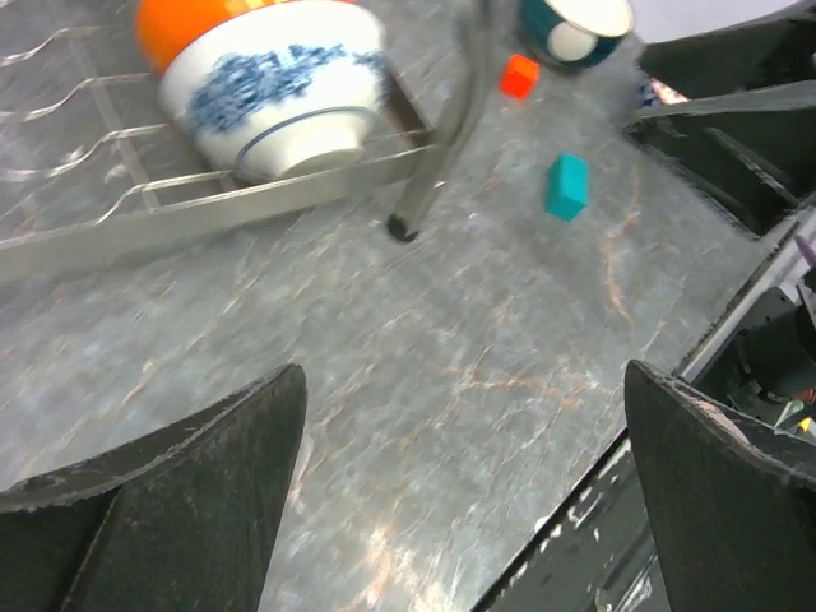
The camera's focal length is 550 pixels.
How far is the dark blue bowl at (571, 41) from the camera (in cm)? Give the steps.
Real span ≈ 9.8 cm
Edges: (522, 35), (625, 35)
Span in the image = 625 - 522 = 103 px
Distance from the camera = focal length × real span / span in the image = 550 × 9.8 / 103 = 52.3 cm
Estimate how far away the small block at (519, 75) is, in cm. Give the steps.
Real span ≈ 3.5 cm
Edges: (510, 95), (528, 59)
Span in the image = √((528 - 510)² + (95 - 59)²) = 40 px
Distance from the camera = focal length × real span / span in the image = 550 × 3.5 / 40 = 48.1 cm
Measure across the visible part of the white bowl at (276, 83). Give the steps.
Real span ≈ 11.1 cm
Edges: (163, 108), (383, 75)
Span in the image = √((383 - 163)² + (108 - 75)²) = 222 px
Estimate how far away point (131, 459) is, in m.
0.09
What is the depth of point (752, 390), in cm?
44.7
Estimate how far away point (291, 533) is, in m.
0.28
